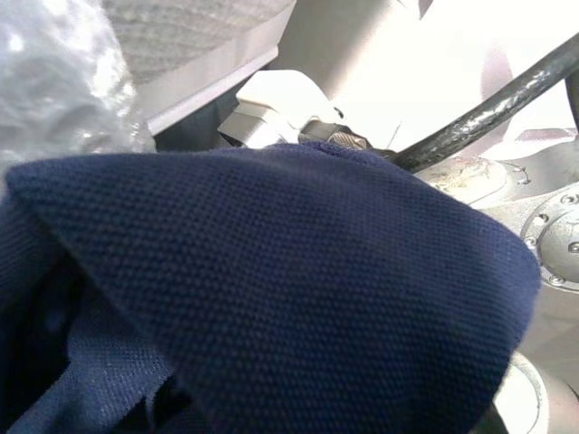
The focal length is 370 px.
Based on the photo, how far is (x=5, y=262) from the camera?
0.214 feet

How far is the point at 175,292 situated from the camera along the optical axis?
0.06m

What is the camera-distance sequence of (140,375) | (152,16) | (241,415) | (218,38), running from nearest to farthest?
1. (241,415)
2. (140,375)
3. (152,16)
4. (218,38)

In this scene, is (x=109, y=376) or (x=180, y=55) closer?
(x=109, y=376)

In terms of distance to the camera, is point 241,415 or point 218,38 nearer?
point 241,415

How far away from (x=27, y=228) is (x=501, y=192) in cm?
16.6

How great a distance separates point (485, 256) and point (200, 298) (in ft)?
0.17

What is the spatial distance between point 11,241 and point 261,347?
0.05 metres

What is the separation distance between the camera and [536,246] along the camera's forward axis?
0.16 m

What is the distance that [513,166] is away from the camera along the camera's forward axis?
0.16m

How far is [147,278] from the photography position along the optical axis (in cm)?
6.0

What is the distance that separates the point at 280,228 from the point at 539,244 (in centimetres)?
14.9

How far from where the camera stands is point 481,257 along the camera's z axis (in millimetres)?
67

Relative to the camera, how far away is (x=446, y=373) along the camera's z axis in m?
0.06

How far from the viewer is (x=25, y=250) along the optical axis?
0.06 metres

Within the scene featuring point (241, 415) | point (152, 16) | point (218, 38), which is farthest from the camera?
point (218, 38)

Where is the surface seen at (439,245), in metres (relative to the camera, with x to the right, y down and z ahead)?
(0.027, 0.005, 0.068)

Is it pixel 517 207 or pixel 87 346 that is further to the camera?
pixel 517 207

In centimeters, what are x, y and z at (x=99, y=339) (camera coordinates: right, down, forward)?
(-4.6, 2.9, 8.7)

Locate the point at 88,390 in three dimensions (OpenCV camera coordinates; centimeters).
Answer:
(-4.9, 4.1, 8.7)

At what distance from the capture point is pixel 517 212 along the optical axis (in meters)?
0.16

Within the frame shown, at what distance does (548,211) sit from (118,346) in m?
0.17

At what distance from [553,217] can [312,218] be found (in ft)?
0.47
